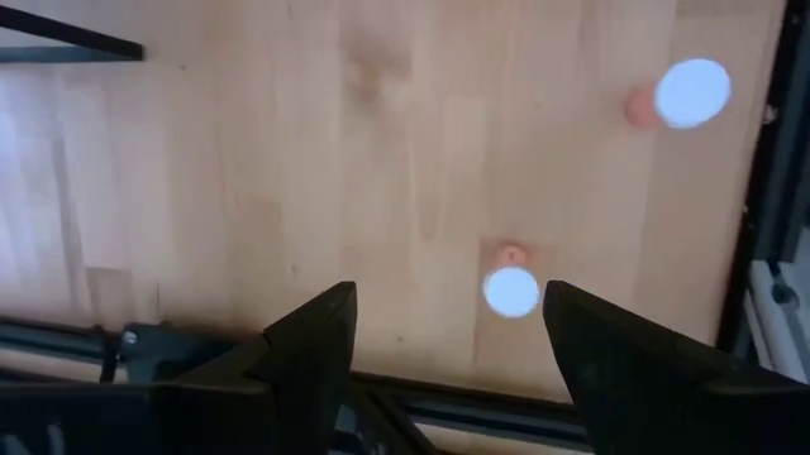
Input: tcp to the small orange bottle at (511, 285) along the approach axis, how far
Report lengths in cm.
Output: 7.7 centimeters
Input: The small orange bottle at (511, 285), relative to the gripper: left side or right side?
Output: Right
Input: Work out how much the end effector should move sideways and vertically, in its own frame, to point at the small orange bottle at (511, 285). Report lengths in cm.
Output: Right: 3.9 centimeters, down: 3.4 centimeters
